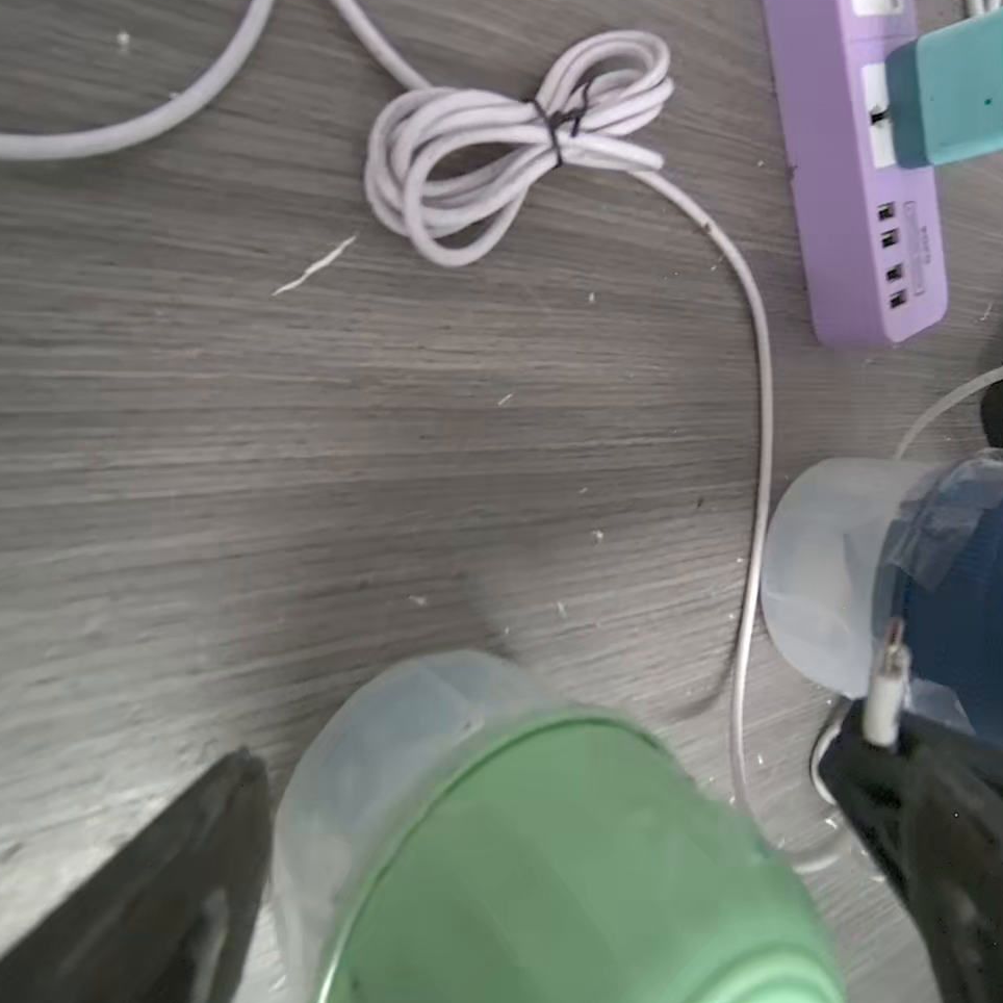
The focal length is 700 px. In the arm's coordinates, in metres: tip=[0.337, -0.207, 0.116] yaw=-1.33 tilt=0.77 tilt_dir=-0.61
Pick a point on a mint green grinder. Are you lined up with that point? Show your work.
Mint green grinder: pixel (579, 892)
Going straight down, the gripper lands at: (338, 620)
Error right in the picture: about 0.005 m
Error up in the picture: about -0.017 m
Picture right, in the arm's axes = (cos(yaw), sin(yaw)) = (cos(-1.33), sin(-1.33)) = (0.238, -0.971)
Picture up, in the arm's axes = (-sin(yaw), cos(yaw)) = (0.971, 0.238)
Move = error right * picture right + error up * picture up = 0.005 * (0.238, -0.971) + (-0.017) * (0.971, 0.238) = (-0.015, -0.009) m
Target = tip + move = (0.337, -0.207) + (-0.015, -0.009) = (0.322, -0.216) m
Length of the move = sqrt((-0.015)^2 + (-0.009)^2) = 0.017 m
Lined up (within 0.02 m)? 0.017 < 0.02, so yes
